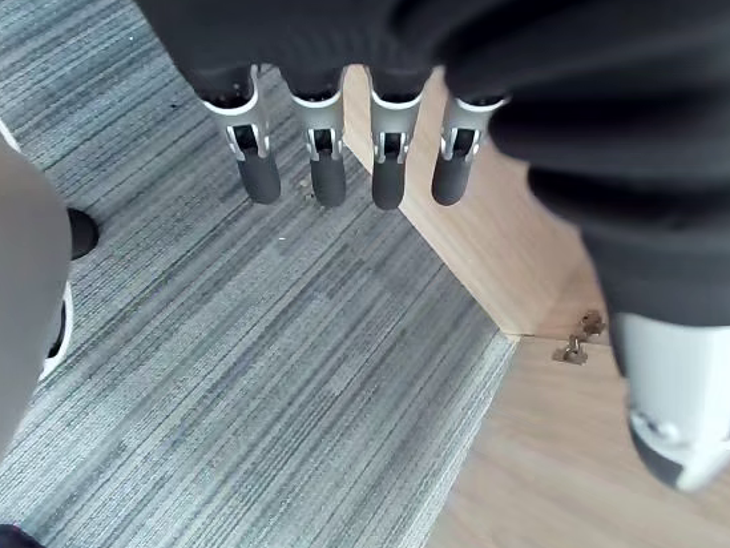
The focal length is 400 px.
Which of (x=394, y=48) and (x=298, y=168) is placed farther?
(x=298, y=168)

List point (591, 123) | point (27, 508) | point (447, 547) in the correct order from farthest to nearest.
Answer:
point (447, 547) > point (27, 508) > point (591, 123)

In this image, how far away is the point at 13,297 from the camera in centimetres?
13.0

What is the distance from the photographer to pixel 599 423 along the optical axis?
54.2cm

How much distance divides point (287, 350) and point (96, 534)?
31.3cm

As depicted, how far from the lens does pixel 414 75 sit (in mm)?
99

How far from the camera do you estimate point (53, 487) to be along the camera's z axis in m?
0.49

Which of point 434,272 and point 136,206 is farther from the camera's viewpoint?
point 434,272

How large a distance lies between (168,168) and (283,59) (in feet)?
1.86

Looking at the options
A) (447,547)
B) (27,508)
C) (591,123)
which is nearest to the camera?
(591,123)

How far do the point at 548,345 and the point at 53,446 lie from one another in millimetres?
721

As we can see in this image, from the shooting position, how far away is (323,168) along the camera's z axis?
0.15m

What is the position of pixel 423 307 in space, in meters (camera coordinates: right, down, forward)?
(0.106, 0.061, 0.721)

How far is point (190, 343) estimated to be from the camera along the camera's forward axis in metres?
0.56

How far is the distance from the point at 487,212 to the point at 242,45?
695 millimetres

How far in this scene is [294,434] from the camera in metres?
0.61

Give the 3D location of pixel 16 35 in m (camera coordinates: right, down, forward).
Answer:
(-0.424, -0.291, 0.497)

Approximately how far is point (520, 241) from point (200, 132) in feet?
1.86

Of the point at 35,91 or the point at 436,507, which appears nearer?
the point at 35,91

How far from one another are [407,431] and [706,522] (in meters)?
0.40

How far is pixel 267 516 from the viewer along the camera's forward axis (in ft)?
1.92

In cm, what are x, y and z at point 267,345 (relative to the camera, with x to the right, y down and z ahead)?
(-14.3, 10.5, 60.3)

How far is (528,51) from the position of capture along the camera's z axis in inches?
1.86
